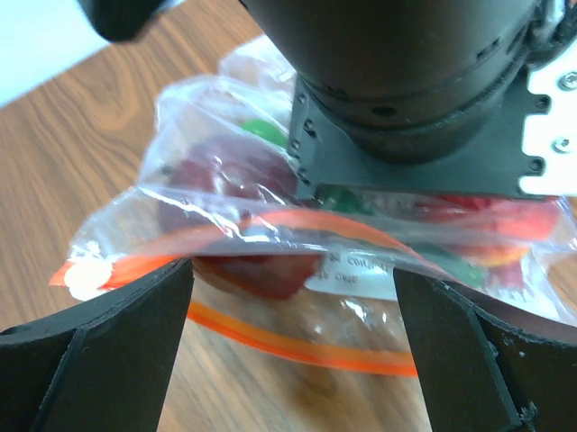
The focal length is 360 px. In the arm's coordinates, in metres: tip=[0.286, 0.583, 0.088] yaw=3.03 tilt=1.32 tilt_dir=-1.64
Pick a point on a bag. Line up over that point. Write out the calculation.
Bag: pixel (301, 310)
Spot straight below the gripper: (308, 298)
Offset right in the picture ≈ -0.004 m
Offset up in the picture ≈ -0.008 m
Picture right, in the arm's axes = (cos(yaw), sin(yaw)) = (cos(3.03), sin(3.03)) = (-0.994, 0.111)
Picture up, in the arm's axes = (-sin(yaw), cos(yaw)) = (-0.111, -0.994)
Move = offset right * picture right + offset up * picture up = -0.004 * (-0.994, 0.111) + (-0.008) * (-0.111, -0.994) = (0.005, 0.008) m
Goal = tip + move = (0.286, 0.583) + (0.005, 0.008) = (0.291, 0.591) m
Length of the move = sqrt(0.005^2 + 0.008^2) = 0.009 m
Already lined up (within 0.02 m)? 0.009 < 0.02, so yes
